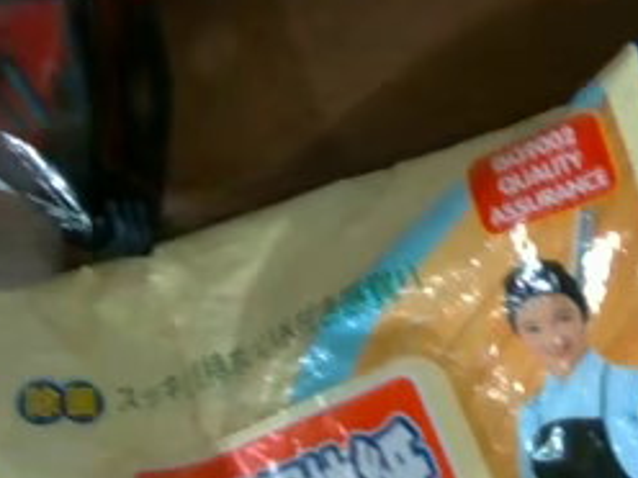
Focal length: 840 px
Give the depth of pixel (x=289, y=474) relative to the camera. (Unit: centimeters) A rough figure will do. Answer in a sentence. It's 19 cm away.
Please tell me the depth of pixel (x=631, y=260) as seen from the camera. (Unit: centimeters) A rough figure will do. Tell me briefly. 16 cm, roughly.
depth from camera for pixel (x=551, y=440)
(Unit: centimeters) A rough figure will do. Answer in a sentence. Its depth is about 18 cm.
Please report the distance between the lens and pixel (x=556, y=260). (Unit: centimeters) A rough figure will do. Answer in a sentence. The camera is 17 cm from pixel (x=556, y=260).
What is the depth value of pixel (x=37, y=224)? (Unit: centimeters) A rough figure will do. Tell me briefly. 24 cm from the camera.
